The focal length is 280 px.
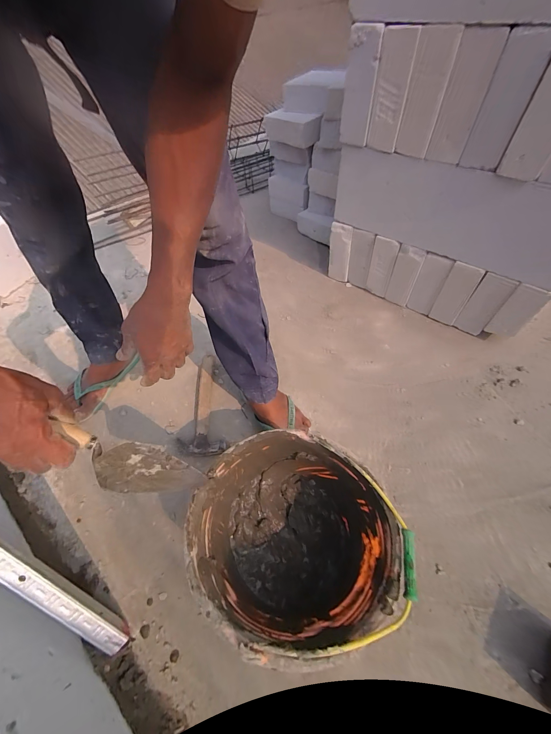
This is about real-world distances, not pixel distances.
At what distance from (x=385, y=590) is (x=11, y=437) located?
474 millimetres

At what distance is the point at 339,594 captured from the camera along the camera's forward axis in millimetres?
505

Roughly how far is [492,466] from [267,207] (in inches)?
48.14

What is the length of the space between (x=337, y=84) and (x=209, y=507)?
49.69 inches

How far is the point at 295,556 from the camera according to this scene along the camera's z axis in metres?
0.528

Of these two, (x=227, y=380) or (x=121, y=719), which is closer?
(x=121, y=719)

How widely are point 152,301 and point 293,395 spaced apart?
1.568ft

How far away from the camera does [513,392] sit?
0.708 metres

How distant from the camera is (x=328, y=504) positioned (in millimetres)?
570

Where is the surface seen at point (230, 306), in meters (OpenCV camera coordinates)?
(-0.081, -0.109, 0.510)

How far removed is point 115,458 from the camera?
373mm

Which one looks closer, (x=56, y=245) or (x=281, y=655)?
(x=281, y=655)

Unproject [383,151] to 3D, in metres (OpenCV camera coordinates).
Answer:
(0.261, -0.521, 0.686)

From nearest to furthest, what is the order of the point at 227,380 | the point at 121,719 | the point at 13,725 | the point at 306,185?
the point at 13,725 < the point at 121,719 < the point at 227,380 < the point at 306,185

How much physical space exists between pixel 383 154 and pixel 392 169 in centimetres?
4.3

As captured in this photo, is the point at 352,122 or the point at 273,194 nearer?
the point at 352,122

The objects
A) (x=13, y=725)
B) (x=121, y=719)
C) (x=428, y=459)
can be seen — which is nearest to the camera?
(x=13, y=725)

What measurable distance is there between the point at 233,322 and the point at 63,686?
59.6cm

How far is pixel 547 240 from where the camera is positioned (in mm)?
597

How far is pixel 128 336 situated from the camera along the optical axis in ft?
1.284

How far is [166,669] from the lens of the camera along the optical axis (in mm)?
486

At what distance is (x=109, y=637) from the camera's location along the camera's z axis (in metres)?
0.482

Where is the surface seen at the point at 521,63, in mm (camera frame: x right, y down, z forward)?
(414, -511, 478)
